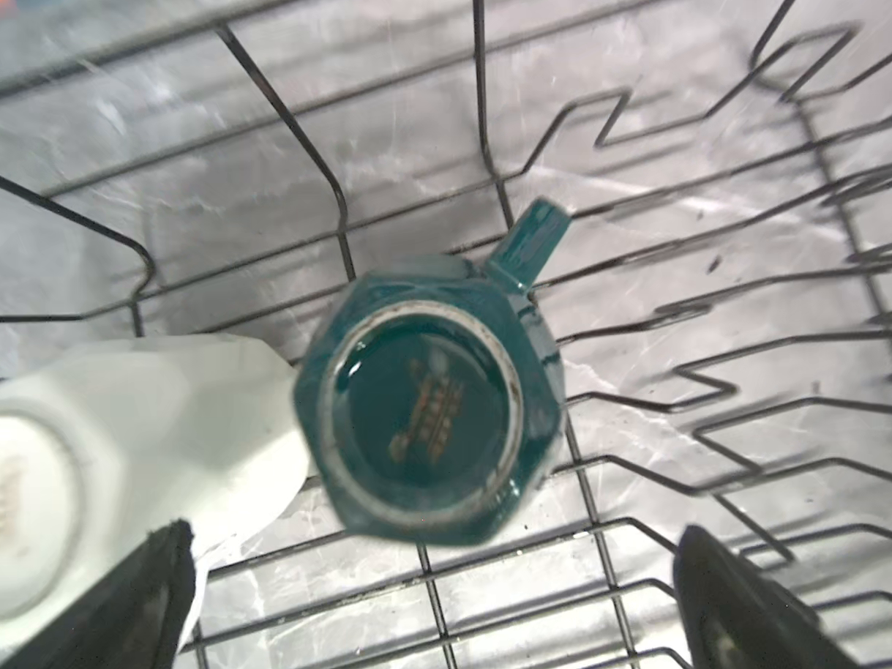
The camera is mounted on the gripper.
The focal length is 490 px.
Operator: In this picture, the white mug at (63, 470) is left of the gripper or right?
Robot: left
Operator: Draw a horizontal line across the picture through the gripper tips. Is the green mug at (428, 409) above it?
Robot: yes
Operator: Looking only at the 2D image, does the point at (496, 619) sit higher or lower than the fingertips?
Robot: lower
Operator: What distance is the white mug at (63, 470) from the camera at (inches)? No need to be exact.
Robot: 5 inches
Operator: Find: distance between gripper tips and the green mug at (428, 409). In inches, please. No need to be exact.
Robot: 1 inch
